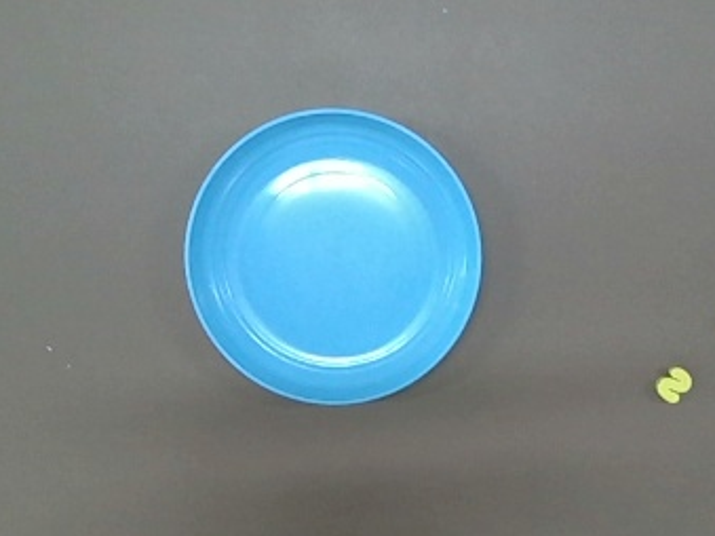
**Hey, how wide's the blue plate near (334,237)? Use meters. Format: JSON**
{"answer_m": 0.195}

**Quick one: depth of the blue plate near (334,237)? Use meters. Format: JSON**
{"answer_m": 0.560}

